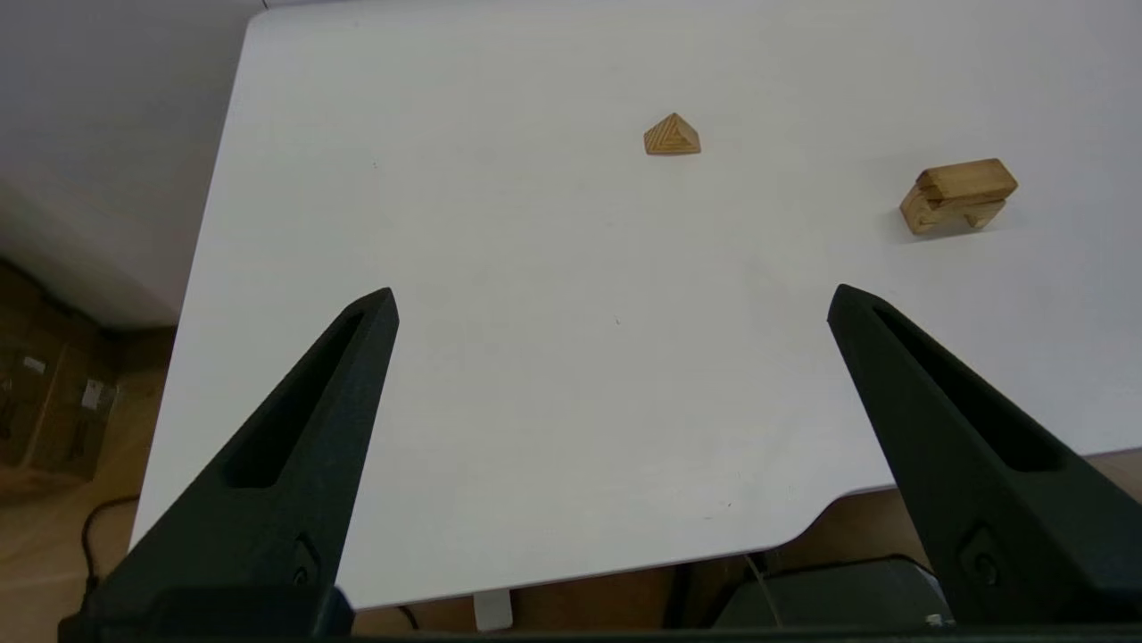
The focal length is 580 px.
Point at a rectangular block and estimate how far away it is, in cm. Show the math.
Location: (969, 179)
Endpoints: (922, 191), (1012, 176)
Apparent span = sqrt((1012 - 922)**2 + (191 - 176)**2) = 91 px
Actual span ~ 6.5 cm
Distance from the camera = focal length * actual span / apparent span = 580 * 6.5 / 91 = 41.4 cm
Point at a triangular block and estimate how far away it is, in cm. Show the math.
Location: (672, 137)
Endpoints: (644, 134), (698, 134)
Apparent span = 698 - 644 = 54 px
Actual span ~ 4.6 cm
Distance from the camera = focal length * actual span / apparent span = 580 * 4.6 / 54 = 49.4 cm
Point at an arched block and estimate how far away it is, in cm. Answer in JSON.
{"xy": [933, 215], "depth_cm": 43.4}
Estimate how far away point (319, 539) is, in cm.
8.1
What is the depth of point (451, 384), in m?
0.394
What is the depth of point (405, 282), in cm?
43.5
